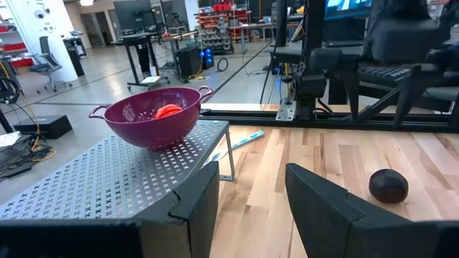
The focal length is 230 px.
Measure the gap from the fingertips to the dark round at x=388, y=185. 37.2 centimetres
